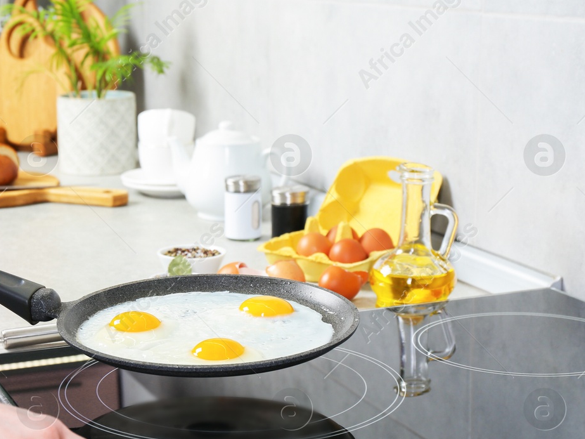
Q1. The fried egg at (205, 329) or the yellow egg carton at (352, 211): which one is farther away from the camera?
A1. yellow egg carton

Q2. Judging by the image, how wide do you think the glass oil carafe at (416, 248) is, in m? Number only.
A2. 0.070

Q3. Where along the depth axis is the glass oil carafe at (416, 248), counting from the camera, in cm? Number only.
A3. 130.6

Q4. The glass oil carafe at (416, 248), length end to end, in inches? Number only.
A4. 5.2

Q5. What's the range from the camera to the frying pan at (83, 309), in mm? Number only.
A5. 1172

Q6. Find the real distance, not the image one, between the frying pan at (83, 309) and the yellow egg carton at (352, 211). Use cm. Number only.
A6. 48.8

